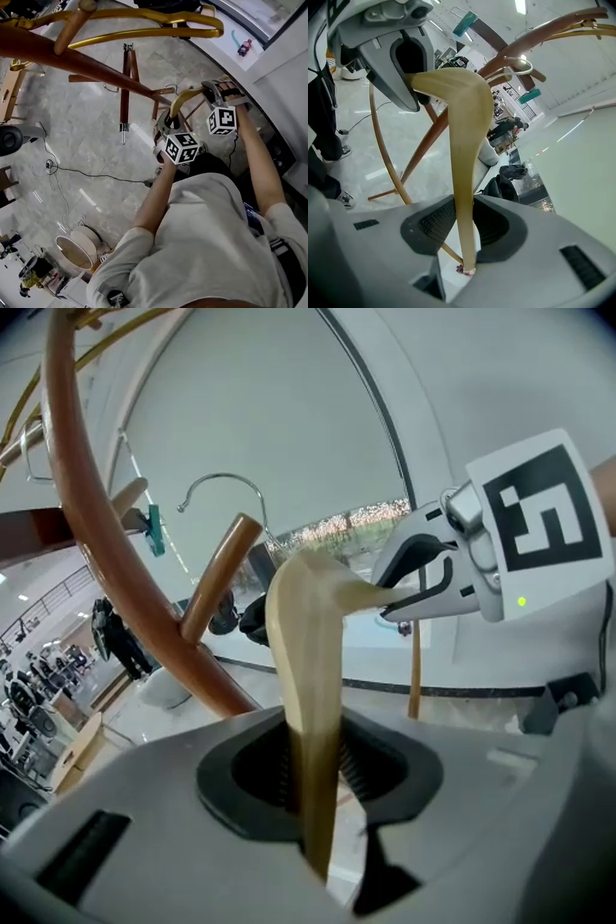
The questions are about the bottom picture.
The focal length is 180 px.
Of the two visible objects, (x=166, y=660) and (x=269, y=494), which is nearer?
(x=166, y=660)

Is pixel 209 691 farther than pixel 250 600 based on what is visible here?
No

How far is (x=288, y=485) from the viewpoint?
26.60 inches

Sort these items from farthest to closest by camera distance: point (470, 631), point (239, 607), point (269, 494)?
point (239, 607) → point (269, 494) → point (470, 631)

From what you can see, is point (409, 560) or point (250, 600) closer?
point (409, 560)

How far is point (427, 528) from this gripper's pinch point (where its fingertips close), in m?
0.157

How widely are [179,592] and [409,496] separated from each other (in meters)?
2.240

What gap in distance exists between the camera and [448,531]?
0.112 m

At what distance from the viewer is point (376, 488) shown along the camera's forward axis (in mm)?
552

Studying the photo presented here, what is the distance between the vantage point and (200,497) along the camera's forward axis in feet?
2.950

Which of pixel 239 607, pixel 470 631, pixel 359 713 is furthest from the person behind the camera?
pixel 239 607

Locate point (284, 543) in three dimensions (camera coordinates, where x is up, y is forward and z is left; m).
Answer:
(0.458, 1.091, 0.148)

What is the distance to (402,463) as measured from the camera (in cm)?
45.4

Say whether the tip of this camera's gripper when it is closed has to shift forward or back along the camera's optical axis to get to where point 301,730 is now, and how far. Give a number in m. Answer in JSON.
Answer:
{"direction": "back", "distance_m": 0.030}

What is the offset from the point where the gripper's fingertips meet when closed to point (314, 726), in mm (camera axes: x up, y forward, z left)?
(-1, -29, 5)

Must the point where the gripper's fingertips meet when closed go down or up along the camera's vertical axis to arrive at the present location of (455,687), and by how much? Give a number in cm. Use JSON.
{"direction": "down", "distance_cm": 29.5}

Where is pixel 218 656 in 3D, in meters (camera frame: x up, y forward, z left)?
(-0.454, 1.901, 1.007)

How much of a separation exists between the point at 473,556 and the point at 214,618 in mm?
1601

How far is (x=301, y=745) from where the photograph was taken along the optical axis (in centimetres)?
8.0

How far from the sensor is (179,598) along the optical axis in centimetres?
192.4

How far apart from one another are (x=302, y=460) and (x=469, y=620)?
86.3cm

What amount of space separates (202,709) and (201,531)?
1466 mm

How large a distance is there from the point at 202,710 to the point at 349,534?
5.803ft

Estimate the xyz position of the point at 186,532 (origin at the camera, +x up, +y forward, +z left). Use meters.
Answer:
(0.631, 1.151, 0.921)

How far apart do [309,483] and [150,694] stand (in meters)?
1.972

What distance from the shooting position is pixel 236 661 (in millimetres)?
1737

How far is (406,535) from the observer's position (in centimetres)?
14.8
